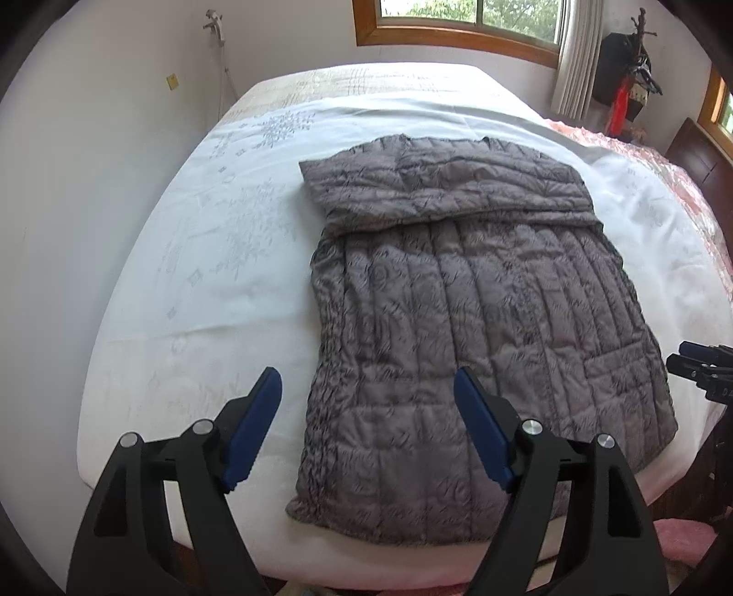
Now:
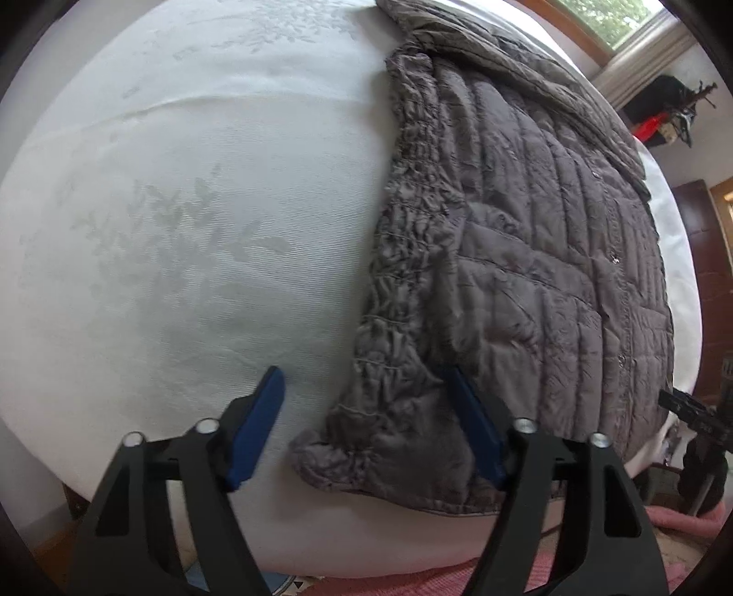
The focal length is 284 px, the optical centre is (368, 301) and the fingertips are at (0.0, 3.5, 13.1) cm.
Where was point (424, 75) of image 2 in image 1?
[334, 271]
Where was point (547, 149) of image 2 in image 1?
[436, 285]
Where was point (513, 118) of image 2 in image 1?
[404, 273]
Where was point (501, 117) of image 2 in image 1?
[390, 282]
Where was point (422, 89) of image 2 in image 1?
[331, 290]
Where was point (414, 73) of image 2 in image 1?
[327, 274]
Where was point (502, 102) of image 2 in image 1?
[397, 258]
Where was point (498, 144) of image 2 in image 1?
[385, 312]
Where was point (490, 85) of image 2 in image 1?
[387, 245]
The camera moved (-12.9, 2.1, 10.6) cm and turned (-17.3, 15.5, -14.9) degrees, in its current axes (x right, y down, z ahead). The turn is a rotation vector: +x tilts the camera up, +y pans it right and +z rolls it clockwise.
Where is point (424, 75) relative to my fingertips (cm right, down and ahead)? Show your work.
In image 1: (334, 271)
Lens distortion: too large to triangulate
Depth by eye ~ 14.1 cm
Right of the camera ~ 3.7 cm
Down from the camera ~ -15.0 cm
From the fingertips = (right, down, depth) - fingertips = (3.7, -15.0, 14.1) - (0.0, 3.5, 13.1) = (3.7, -18.5, 1.0) cm
Between the fingers? no
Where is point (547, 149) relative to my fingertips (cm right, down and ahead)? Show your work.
In image 1: (436, 285)
Lens distortion: too large to triangulate
Depth by eye ~ 15.1 cm
Right of the camera ~ 12.8 cm
Down from the camera ~ -10.9 cm
From the fingertips = (right, down, depth) - fingertips = (12.8, -10.9, 15.1) - (0.0, 3.5, 13.1) = (12.8, -14.4, 2.0) cm
Between the fingers? no
